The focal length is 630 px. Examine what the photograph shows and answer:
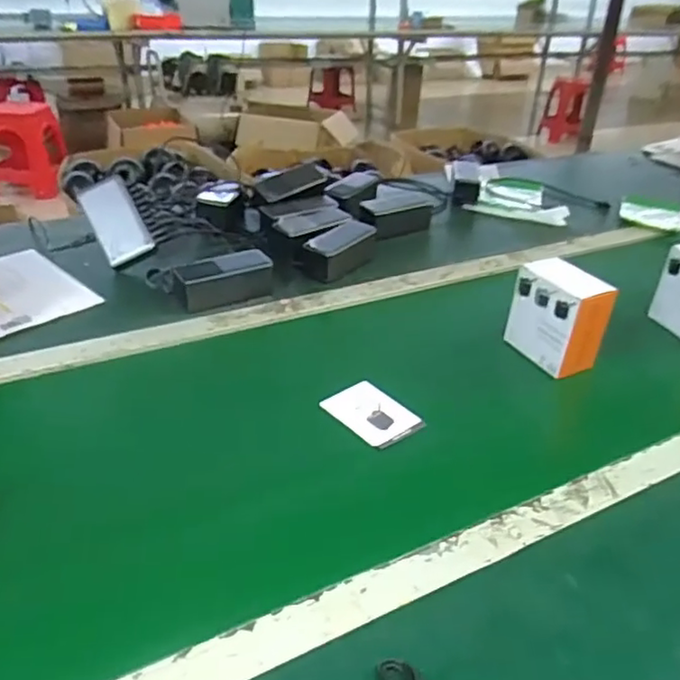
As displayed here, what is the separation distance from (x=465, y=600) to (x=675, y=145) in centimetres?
145.1

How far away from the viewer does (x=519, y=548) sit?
0.527 m

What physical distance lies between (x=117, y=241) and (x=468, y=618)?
0.670 m

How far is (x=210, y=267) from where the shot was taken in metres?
0.834

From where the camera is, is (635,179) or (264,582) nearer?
(264,582)

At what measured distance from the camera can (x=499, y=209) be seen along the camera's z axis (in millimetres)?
1219

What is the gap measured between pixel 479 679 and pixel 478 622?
4.0cm

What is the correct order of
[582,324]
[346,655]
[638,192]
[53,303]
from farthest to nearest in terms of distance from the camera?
[638,192] → [53,303] → [582,324] → [346,655]

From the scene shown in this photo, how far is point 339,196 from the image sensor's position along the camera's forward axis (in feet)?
3.567

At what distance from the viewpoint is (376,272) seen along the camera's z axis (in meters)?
1.034

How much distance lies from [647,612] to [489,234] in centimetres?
86.0

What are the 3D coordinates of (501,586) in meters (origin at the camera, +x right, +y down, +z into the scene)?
(0.129, 0.197, 0.500)

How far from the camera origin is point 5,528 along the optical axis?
0.544 meters

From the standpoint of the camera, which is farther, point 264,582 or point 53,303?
point 53,303

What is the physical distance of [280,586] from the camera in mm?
582

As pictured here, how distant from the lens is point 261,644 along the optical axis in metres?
0.447

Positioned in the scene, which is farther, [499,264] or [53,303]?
[499,264]

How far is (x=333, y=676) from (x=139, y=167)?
176.4 centimetres

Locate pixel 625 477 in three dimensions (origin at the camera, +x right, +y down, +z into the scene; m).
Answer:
(0.273, 0.132, 0.601)

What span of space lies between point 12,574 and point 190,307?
385mm

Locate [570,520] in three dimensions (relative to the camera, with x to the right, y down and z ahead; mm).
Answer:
(205, 160, 557)

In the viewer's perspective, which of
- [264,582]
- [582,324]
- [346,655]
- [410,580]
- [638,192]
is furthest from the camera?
[638,192]

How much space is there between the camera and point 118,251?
2.854 ft
